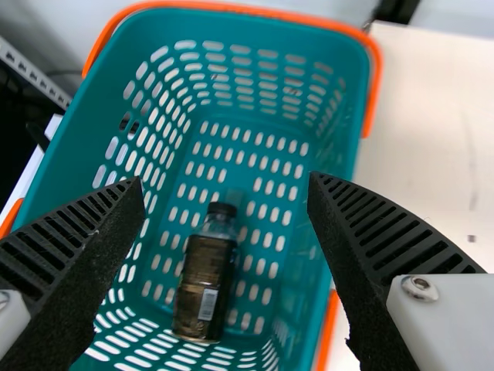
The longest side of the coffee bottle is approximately 0.166 m.
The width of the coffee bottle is 0.060 m.
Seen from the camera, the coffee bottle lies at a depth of 0.355 m.
